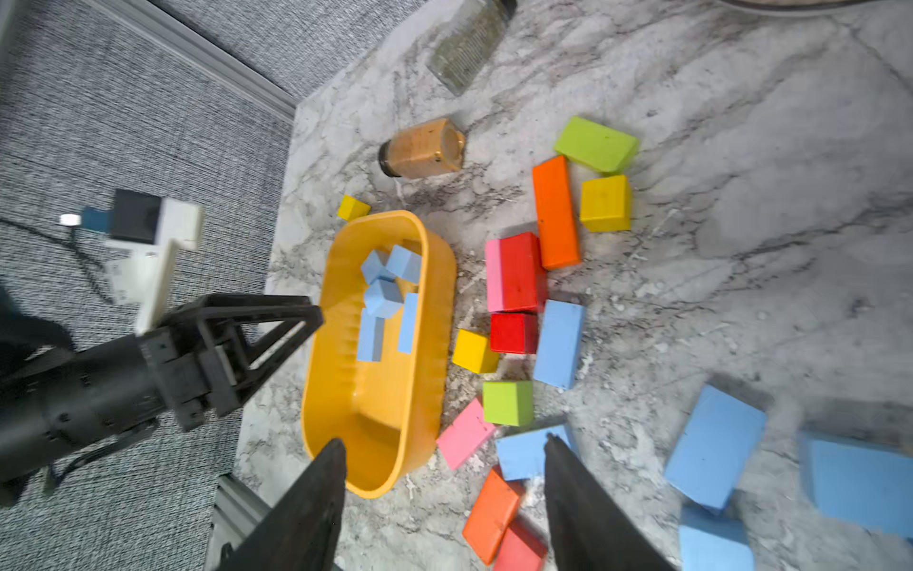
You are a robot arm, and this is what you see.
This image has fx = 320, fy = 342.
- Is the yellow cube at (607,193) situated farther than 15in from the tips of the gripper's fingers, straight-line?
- No.
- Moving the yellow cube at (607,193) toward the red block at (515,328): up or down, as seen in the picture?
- Down.
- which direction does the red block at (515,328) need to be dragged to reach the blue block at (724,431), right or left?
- Right.
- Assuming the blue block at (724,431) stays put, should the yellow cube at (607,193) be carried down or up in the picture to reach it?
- Down.
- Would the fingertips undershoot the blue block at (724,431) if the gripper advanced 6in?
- No.
